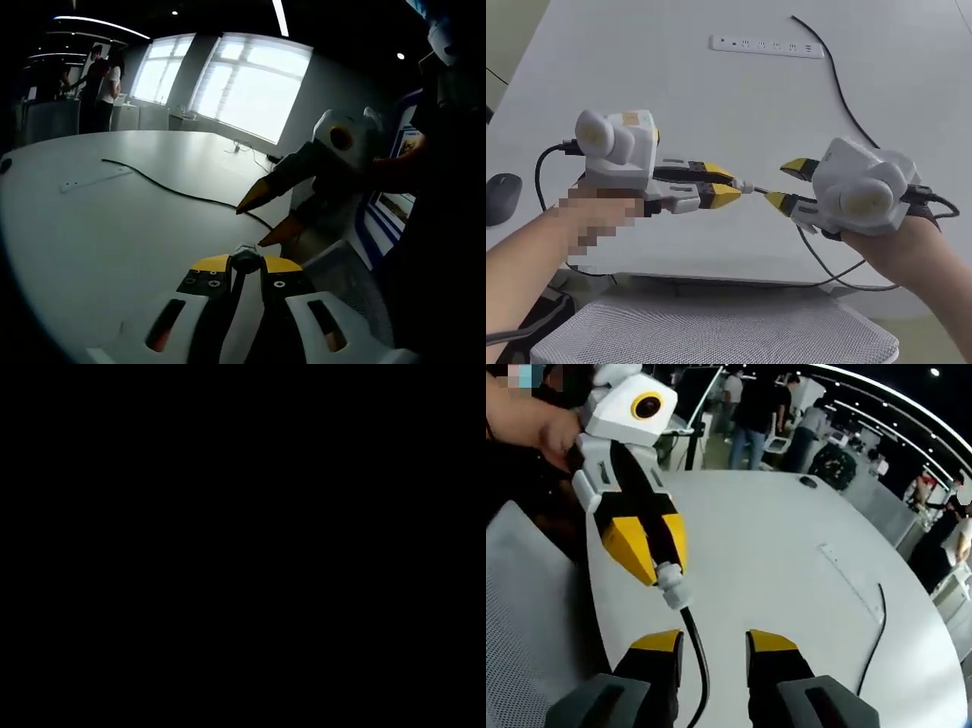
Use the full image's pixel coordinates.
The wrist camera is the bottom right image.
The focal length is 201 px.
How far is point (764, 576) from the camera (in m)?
0.402
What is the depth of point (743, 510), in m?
0.573
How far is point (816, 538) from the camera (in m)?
0.556
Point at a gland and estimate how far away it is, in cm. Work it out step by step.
Pixel: (673, 584)
Endpoints: (663, 563), (682, 608)
Span in the image = sqrt((682 - 663)**2 + (608 - 563)**2) = 49 px
Real span ~ 3.2 cm
Depth = focal length * real span / span in the image = 201 * 3.2 / 49 = 13.1 cm
